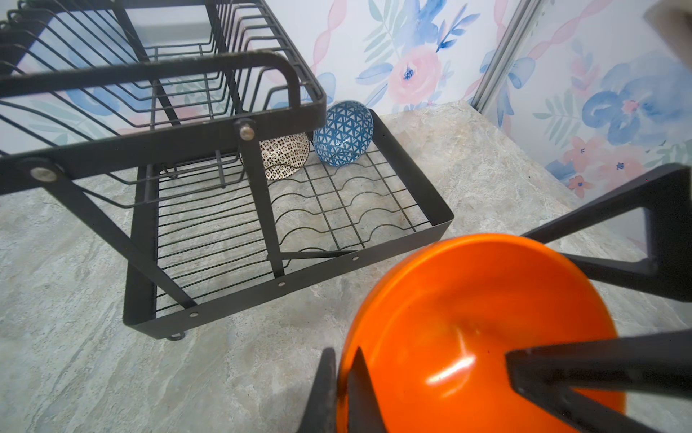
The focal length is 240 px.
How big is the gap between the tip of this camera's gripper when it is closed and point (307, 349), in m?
0.233

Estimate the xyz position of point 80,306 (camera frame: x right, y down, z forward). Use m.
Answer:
(-0.333, 0.101, 0.310)

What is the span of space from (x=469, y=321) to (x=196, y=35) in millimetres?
493

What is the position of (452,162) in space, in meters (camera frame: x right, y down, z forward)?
(0.239, -0.117, 0.520)

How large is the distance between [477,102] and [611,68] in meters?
0.264

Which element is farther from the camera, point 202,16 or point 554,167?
point 554,167

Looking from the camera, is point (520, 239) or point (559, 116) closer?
point (520, 239)

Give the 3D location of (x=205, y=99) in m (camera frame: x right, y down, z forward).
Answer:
(-0.243, -0.205, 0.436)

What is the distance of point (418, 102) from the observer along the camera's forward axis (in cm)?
62.6

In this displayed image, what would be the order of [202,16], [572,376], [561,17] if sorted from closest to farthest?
[572,376] < [202,16] < [561,17]

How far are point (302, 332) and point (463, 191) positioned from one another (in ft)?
1.258

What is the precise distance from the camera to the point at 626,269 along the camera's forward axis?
13.3cm

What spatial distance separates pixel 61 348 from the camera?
28.3 cm

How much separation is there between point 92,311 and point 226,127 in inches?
13.45

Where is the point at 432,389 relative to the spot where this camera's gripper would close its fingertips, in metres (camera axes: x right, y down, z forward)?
(0.047, 0.028, 0.027)

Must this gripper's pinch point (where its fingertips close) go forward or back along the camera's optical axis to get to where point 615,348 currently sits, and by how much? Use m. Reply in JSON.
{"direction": "back", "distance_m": 0.025}

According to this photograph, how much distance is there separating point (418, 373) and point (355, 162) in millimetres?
378

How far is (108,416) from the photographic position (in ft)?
0.828

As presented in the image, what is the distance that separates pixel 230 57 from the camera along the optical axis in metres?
0.115

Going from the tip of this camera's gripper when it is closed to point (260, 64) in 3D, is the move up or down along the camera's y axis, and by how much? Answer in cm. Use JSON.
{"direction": "up", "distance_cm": 12.5}

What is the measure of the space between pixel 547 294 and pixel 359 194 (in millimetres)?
337

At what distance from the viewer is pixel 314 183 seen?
44.1cm

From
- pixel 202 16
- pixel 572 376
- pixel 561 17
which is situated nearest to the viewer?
pixel 572 376

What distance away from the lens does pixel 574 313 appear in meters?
0.099

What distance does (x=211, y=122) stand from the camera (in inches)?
5.24

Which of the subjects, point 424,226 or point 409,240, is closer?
point 409,240

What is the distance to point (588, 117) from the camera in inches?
19.40
